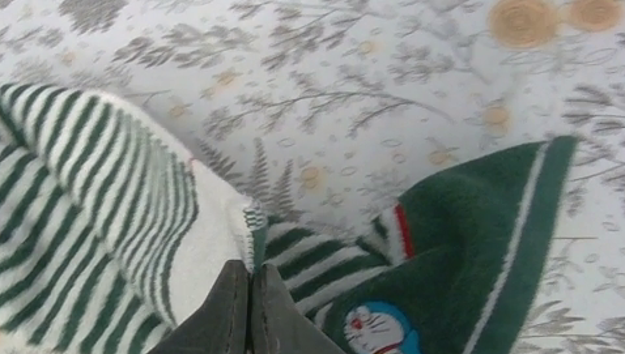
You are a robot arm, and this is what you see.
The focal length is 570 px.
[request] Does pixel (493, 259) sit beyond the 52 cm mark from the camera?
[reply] No
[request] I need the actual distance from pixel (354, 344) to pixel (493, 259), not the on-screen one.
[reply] About 8.5 cm
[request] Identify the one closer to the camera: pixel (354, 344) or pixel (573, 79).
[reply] Pixel (354, 344)
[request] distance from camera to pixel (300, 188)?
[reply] About 35.7 cm
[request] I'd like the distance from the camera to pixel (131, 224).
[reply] About 33.6 cm
